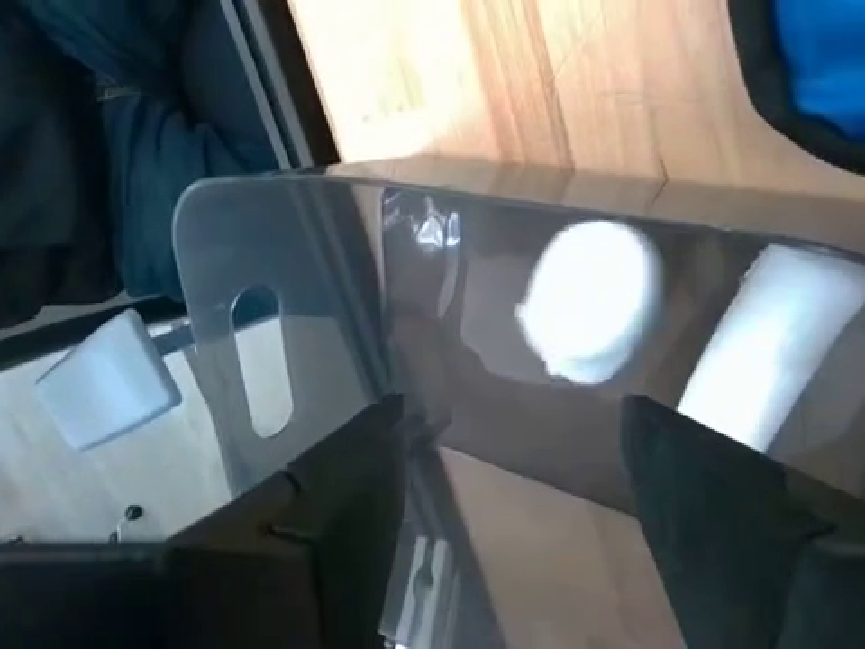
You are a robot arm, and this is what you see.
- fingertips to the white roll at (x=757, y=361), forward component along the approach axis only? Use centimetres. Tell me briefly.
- That'd be 5.1 cm.
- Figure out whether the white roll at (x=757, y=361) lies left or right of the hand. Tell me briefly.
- From what I can see, right.
